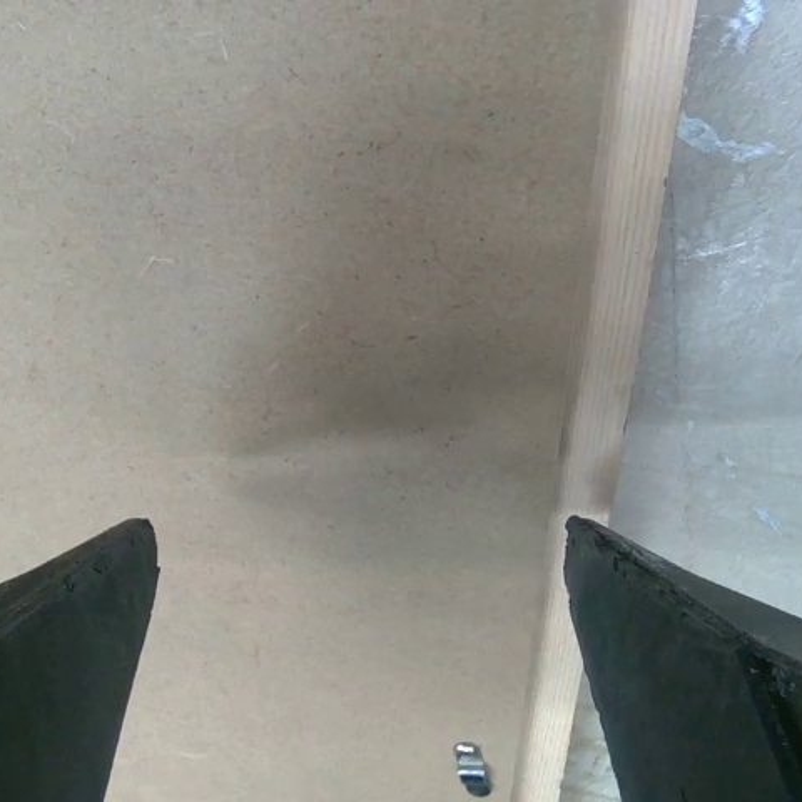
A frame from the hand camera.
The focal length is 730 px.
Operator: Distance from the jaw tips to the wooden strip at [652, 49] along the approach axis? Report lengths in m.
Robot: 0.045 m
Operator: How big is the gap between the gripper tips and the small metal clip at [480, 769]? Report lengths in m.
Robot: 0.119 m
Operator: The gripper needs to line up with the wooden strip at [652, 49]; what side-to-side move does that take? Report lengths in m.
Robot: 0.050 m right
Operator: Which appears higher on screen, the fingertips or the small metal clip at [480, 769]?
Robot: the fingertips
